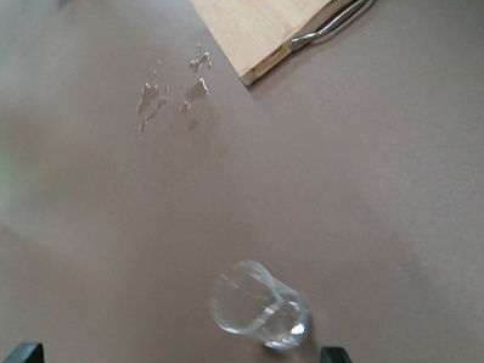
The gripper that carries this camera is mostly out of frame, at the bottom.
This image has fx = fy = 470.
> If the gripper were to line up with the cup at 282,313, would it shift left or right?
right
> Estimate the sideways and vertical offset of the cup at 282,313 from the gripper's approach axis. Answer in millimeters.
right 60 mm, then down 54 mm
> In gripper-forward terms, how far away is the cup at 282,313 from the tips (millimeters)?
around 173 mm
